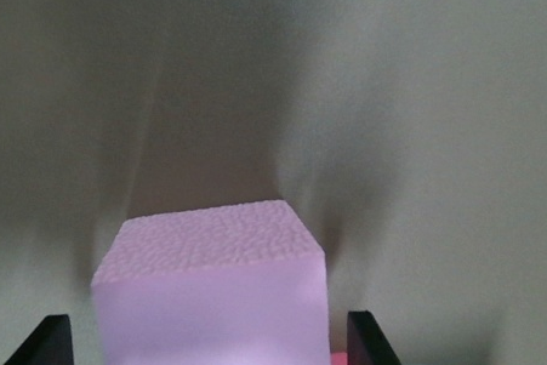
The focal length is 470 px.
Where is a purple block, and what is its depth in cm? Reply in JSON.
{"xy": [210, 297], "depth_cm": 11.9}
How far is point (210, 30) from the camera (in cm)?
16.7
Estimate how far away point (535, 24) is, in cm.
17.7
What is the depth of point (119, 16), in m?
0.163
